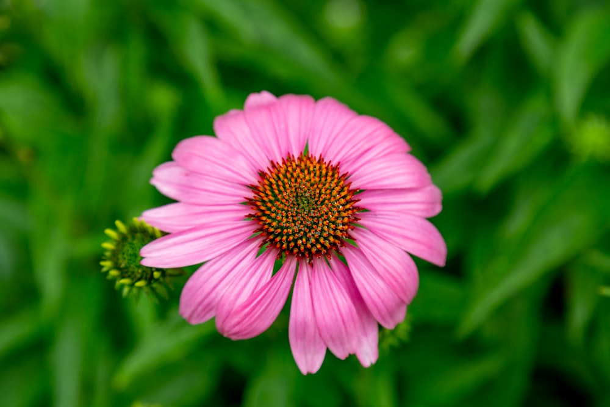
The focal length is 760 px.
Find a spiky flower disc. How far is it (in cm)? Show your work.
Pixel: (304, 207)
Opposite edges: (260, 174), (351, 238)
Span in the image = sqrt((351 - 260)^2 + (238 - 174)^2) = 111 px
Real span ≈ 3.4 cm
Distance = focal length * real span / span in the image = 760 * 3.4 / 111 = 23.3 cm
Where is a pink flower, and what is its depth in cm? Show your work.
Pixel: (299, 221)
Opposite edges: (150, 182), (443, 262)
Span in the image = sqrt((443 - 150)^2 + (262 - 182)^2) = 304 px
Real span ≈ 9.0 cm
Distance = focal length * real span / span in the image = 760 * 9.0 / 304 = 22.5 cm
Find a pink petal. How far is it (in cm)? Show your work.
Pixel: (196, 244)
Opposite edges: (141, 262), (255, 227)
Span in the image = sqrt((255 - 141)^2 + (262 - 227)^2) = 119 px
Real span ≈ 3.4 cm
Distance = focal length * real span / span in the image = 760 * 3.4 / 119 = 21.7 cm
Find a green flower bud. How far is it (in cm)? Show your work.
Pixel: (131, 259)
Opposite edges: (114, 222), (156, 299)
Span in the image = sqrt((156 - 114)^2 + (299 - 222)^2) = 88 px
Real span ≈ 2.6 cm
Distance = focal length * real span / span in the image = 760 * 2.6 / 88 = 22.5 cm
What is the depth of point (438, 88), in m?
0.380
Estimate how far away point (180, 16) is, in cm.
33.2
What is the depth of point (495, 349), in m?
0.319
